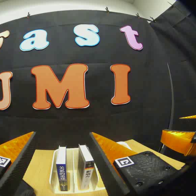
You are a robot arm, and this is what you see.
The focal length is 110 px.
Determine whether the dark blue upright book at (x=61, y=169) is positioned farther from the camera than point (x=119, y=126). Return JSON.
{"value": false}

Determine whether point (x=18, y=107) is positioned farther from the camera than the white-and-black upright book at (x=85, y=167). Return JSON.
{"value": true}

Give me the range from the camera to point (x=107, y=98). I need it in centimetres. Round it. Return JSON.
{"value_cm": 76}

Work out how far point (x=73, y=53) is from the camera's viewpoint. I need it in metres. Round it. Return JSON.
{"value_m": 0.67}

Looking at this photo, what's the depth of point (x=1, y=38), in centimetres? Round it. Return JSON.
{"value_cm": 50}

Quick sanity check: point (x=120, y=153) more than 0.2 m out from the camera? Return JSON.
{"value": false}

